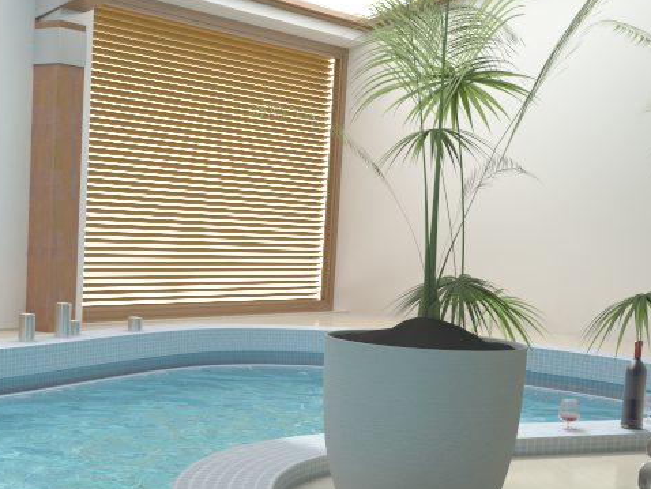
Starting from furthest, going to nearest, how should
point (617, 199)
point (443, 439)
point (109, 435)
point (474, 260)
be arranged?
point (474, 260), point (617, 199), point (109, 435), point (443, 439)

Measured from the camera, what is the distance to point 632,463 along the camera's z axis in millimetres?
5561

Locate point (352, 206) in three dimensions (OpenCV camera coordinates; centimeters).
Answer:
(29, -43, 1409)

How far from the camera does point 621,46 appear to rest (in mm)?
12376

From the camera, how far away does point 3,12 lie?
9648mm

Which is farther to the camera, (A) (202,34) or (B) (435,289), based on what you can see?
(A) (202,34)

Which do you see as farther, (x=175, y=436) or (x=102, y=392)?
(x=102, y=392)

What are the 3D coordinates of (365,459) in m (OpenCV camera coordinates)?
(0.13, 0.68, 3.79)

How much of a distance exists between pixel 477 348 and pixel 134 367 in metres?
6.07

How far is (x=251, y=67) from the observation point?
516 inches

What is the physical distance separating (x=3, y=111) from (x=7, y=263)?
4.05 ft

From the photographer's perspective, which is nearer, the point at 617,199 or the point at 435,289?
the point at 435,289

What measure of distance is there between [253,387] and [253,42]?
5.17m

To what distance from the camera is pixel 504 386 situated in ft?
12.5

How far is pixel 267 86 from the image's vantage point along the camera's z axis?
13437 mm

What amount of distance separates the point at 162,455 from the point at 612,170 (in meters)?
7.34

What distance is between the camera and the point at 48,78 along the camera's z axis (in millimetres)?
9833

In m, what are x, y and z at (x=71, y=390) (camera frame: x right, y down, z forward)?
(-1.80, 1.03, 8.42)

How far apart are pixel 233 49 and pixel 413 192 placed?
2.55 metres

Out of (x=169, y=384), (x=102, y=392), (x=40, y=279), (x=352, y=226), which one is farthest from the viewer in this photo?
(x=352, y=226)

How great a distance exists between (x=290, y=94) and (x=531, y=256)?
10.6 feet

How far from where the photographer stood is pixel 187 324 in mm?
10400

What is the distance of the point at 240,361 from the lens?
1059cm
